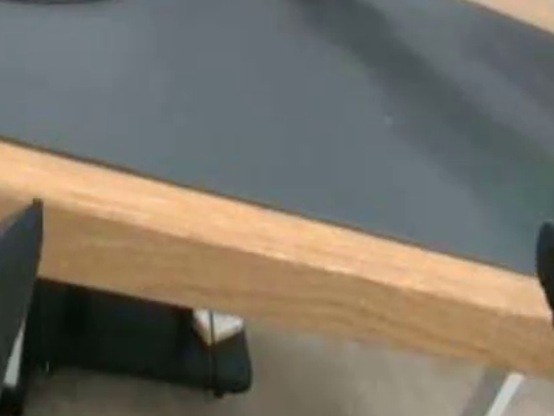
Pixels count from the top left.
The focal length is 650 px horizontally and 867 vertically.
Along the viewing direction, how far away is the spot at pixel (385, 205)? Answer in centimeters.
Looks like 29.1 centimetres.
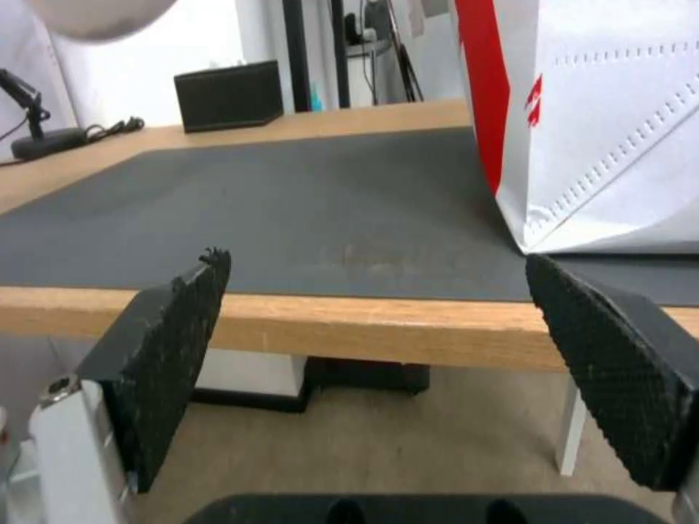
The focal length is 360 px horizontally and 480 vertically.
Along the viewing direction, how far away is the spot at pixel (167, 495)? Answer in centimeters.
Looks like 108.9 centimetres.
